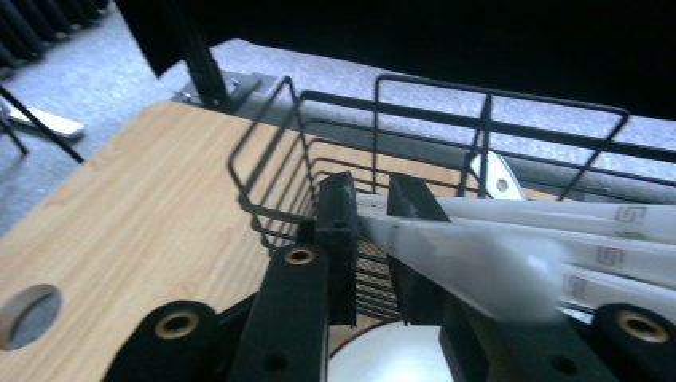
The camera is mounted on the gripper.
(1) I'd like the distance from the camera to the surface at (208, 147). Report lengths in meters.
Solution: 0.361 meters
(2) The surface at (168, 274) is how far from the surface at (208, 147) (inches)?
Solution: 5.6 inches
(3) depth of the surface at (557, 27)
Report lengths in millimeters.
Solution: 887 millimeters
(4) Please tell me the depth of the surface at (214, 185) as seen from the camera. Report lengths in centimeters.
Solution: 33.0 centimeters
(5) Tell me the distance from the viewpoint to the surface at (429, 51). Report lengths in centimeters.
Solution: 107.3 centimeters
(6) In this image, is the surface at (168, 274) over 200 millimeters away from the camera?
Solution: yes
